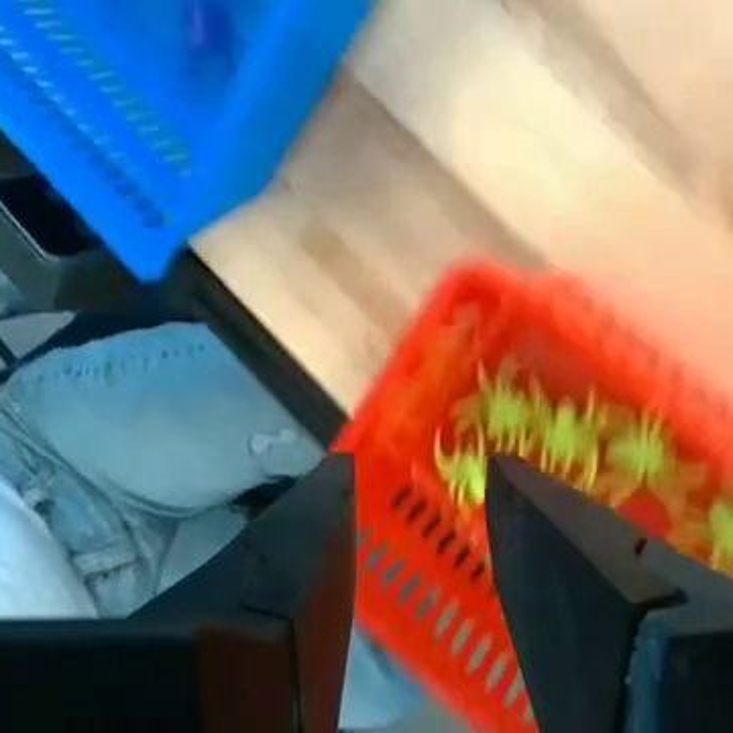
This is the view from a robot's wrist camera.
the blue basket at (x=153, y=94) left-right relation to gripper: Left
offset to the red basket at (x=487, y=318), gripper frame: 2cm to the right, 1cm up, 7cm forward
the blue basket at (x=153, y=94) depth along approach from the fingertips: 16cm
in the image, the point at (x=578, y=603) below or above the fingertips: Below
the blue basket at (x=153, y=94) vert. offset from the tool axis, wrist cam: 6cm up
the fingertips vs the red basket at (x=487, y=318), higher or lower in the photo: Lower
